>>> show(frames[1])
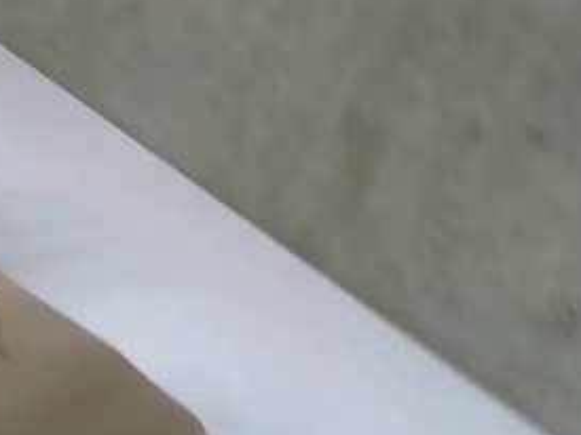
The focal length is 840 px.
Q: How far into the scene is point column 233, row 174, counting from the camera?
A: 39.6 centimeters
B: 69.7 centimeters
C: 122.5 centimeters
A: B
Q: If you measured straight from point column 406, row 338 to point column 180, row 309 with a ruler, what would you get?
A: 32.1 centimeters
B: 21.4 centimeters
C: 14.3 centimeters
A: B
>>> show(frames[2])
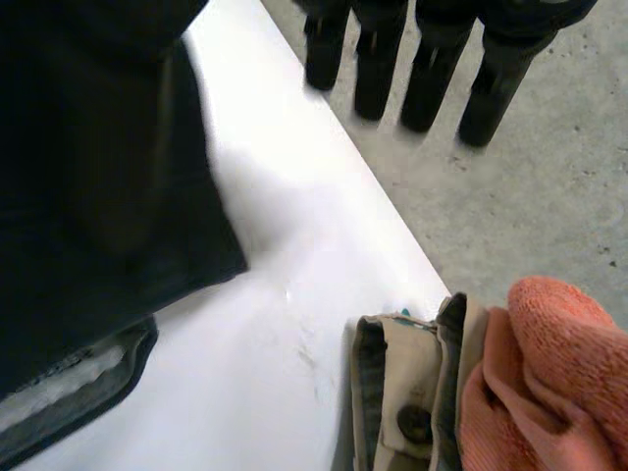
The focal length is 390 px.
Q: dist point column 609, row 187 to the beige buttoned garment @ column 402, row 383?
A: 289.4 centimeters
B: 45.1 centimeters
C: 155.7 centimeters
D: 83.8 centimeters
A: B
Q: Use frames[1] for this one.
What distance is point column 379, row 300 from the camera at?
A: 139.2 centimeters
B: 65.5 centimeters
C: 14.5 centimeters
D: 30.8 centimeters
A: B
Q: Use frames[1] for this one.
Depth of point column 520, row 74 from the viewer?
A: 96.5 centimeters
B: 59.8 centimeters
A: B
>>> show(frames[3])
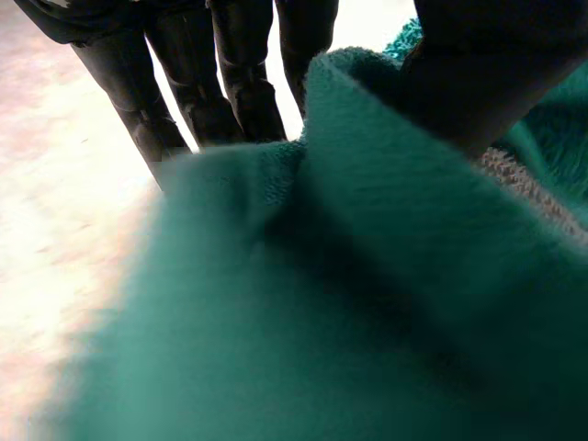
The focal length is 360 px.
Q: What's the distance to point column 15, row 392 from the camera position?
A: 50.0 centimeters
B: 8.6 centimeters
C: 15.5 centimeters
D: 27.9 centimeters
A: A
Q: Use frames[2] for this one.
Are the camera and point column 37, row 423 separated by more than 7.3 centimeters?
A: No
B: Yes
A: B
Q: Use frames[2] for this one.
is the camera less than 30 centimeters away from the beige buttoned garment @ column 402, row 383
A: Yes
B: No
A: A
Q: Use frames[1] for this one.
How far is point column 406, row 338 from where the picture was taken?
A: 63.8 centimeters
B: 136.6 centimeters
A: A
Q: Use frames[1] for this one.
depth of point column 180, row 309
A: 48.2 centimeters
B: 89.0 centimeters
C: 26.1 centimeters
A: A
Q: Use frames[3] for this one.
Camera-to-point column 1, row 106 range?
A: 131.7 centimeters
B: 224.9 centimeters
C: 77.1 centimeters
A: C
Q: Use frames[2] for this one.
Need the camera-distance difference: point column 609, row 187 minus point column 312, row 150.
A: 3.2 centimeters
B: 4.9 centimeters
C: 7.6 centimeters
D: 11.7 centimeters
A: C
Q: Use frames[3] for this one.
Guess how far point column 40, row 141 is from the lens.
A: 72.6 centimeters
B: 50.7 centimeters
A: A
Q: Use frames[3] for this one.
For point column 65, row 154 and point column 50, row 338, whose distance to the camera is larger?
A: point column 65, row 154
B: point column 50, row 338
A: A
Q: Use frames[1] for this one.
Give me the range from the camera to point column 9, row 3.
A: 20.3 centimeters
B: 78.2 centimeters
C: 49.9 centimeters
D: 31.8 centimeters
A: B
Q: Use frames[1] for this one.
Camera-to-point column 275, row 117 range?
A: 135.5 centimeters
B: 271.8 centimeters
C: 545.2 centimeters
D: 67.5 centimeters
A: D
